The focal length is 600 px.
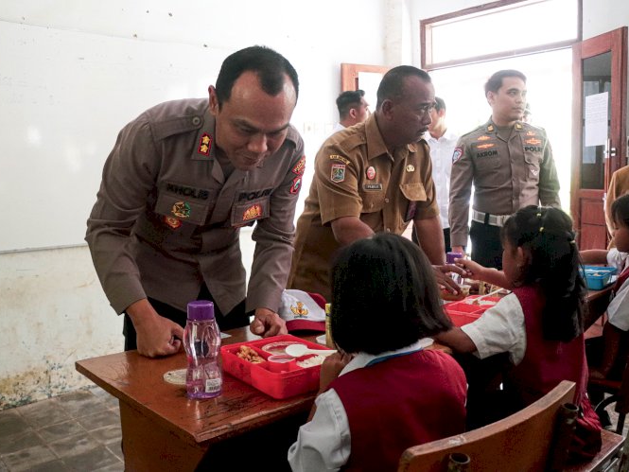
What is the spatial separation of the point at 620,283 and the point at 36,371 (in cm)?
319

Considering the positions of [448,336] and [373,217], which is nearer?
[448,336]

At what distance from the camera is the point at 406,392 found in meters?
1.11

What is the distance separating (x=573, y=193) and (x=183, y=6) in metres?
3.43

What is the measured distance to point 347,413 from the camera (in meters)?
1.07

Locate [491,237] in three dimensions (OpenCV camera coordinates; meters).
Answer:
(1.14, 0.01, 3.89)

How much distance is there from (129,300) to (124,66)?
8.82 feet

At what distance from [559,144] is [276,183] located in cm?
814

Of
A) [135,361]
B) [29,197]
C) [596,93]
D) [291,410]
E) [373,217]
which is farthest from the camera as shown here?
[596,93]

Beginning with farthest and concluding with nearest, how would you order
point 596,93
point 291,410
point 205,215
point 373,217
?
1. point 596,93
2. point 373,217
3. point 205,215
4. point 291,410

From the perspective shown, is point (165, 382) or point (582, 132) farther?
point (582, 132)

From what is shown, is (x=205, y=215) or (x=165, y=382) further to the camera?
(x=205, y=215)

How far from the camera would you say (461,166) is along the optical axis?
12.9 feet

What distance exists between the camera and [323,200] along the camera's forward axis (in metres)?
2.38

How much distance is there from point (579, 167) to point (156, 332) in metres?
4.41

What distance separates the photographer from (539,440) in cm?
104

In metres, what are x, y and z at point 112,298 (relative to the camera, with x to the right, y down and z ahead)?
(-0.54, 0.17, 1.60)

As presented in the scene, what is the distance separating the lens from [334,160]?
2.39 meters

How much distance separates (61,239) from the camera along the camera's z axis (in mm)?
3663

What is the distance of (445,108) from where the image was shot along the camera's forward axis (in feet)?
16.1

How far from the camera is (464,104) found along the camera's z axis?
332 inches

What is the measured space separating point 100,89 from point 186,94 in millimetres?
627

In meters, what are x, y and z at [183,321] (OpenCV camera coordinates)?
(-0.42, 0.28, 1.95)
